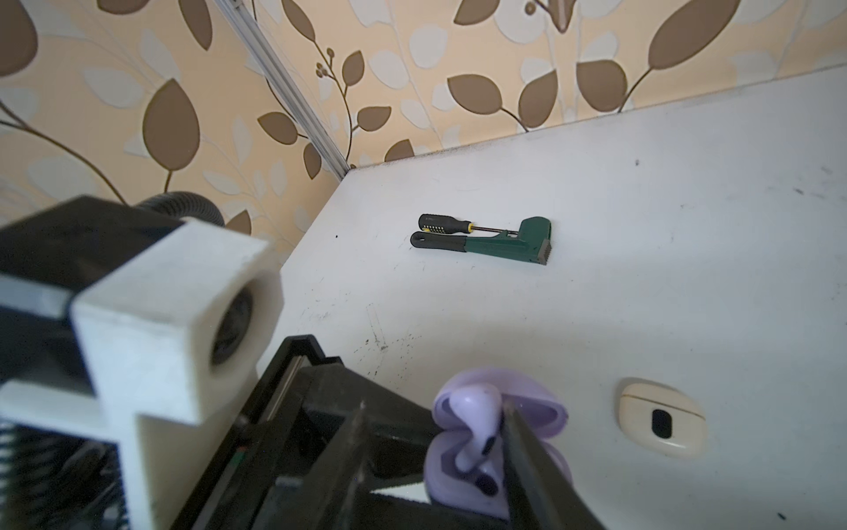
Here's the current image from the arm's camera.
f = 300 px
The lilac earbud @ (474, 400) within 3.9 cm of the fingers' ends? yep
